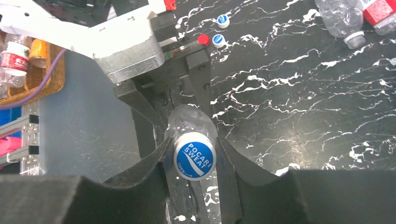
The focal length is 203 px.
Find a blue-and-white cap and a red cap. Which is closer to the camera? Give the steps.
Blue-and-white cap: pixel (195, 155), depth ≈ 13.0 cm
Red cap: pixel (203, 39), depth ≈ 53.0 cm
Depths: 13.0 < 53.0
Answer: blue-and-white cap
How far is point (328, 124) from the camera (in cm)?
40.7
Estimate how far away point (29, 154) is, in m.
0.661
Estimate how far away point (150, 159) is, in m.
0.097
